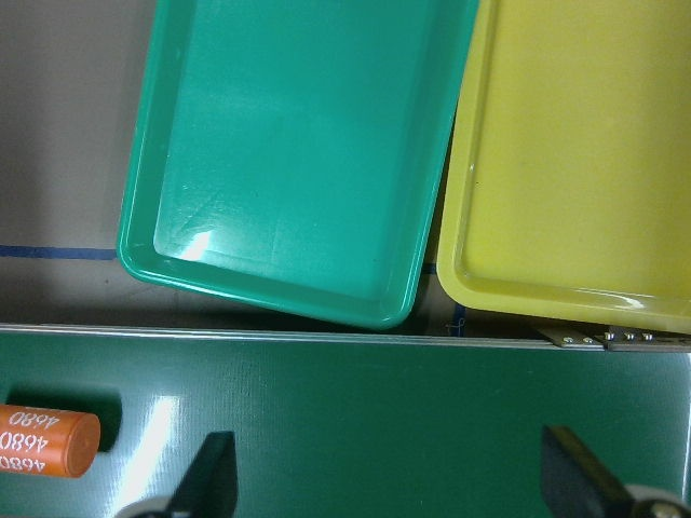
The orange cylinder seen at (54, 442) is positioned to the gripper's left.
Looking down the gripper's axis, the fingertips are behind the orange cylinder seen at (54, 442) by 7 in.
